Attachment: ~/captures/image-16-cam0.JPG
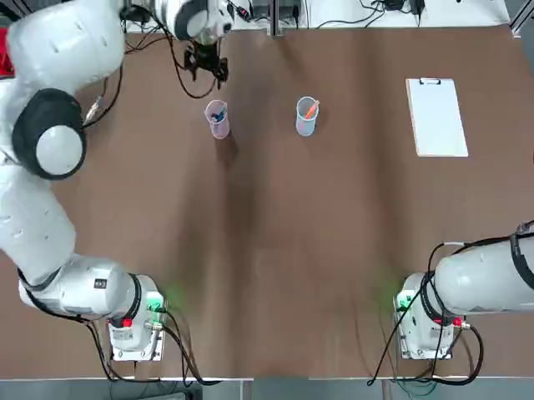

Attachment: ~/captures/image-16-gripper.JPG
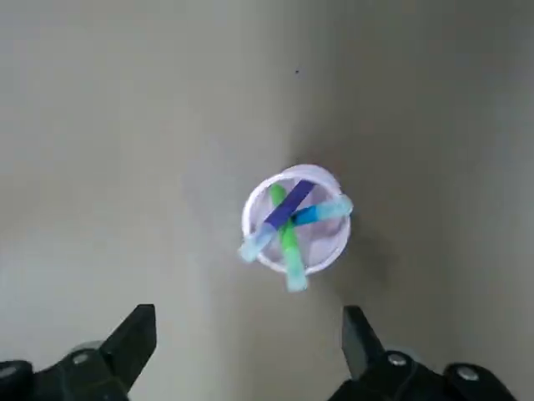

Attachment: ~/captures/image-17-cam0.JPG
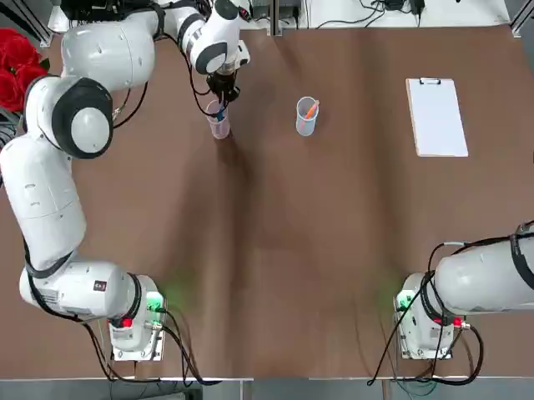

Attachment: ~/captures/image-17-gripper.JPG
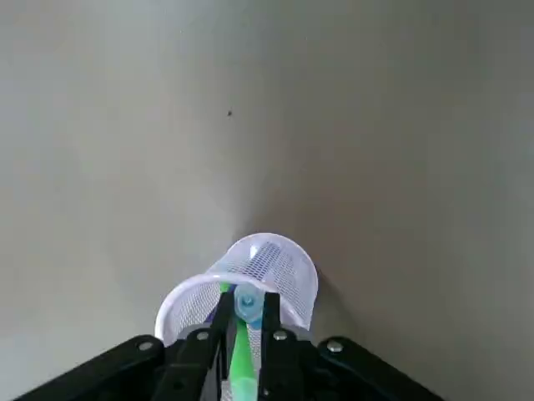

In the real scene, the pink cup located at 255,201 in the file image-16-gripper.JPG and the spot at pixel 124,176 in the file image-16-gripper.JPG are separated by 205 mm, point to point.
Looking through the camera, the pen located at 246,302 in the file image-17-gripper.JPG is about 160 mm away.
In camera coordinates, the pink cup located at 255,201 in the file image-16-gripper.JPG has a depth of 279 mm.
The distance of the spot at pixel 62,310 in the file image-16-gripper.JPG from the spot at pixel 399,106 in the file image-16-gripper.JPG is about 518 mm.
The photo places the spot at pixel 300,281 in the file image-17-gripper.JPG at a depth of 216 mm.
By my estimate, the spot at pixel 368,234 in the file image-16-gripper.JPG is 356 mm from the camera.
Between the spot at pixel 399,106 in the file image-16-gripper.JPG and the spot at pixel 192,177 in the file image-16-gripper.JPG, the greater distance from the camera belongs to the spot at pixel 192,177 in the file image-16-gripper.JPG.
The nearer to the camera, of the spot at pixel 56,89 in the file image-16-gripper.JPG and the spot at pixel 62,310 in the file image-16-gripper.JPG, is the spot at pixel 56,89 in the file image-16-gripper.JPG.
